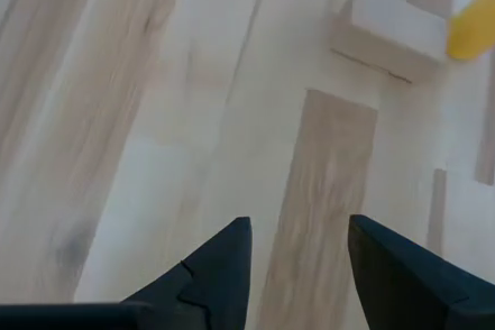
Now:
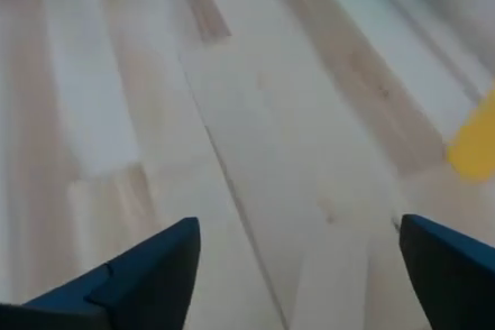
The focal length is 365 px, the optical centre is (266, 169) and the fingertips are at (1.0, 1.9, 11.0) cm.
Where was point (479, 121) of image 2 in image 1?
[489, 1]
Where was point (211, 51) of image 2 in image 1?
out of view
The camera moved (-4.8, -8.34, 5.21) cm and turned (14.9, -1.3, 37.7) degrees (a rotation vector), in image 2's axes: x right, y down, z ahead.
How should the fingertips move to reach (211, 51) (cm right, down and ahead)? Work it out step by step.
Match in image 1: out of view, so can't triangulate
Depth ≈ 26.9 cm
Right of the camera = (x - centre x) * depth / focal length = (211 - 266) * 26.9 / 365 = -4.1 cm
Down from the camera = (y - centre y) * depth / focal length = (51 - 169) * 26.9 / 365 = -8.7 cm
Offset = (right, down, depth) - fingertips = (-4.1, -8.7, 26.9) - (1.0, 1.9, 11.0) = (-5.1, -10.6, 15.9) cm
If I closed now, would that point be between the fingertips? no
